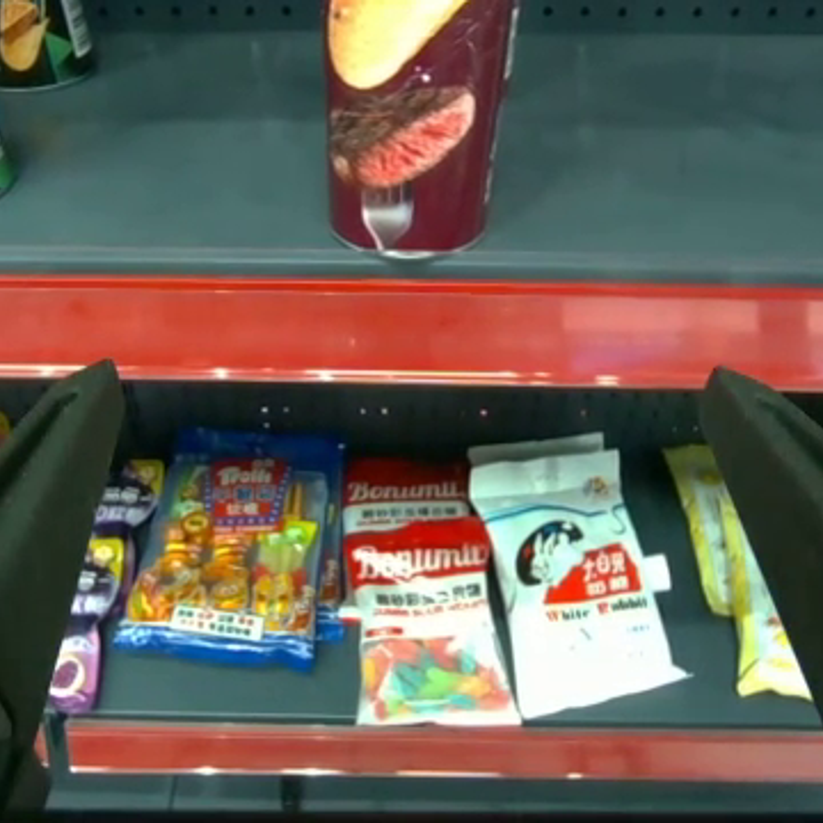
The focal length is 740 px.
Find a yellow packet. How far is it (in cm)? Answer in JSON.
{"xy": [693, 465], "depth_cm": 74.2}
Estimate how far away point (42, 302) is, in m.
0.285
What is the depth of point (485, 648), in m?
0.596
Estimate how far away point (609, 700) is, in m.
0.585
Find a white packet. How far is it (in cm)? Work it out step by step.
Pixel: (593, 650)
Edges: (549, 457), (605, 700)
Size in the image = √((605 − 549)² + (700 − 457)²) = 249 px
True size ≈ 21.1 cm
Depth = focal length × true size ÷ size in the image = 740 × 21.1 ÷ 249 = 62.7 cm
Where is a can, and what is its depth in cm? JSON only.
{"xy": [419, 53], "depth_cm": 23.4}
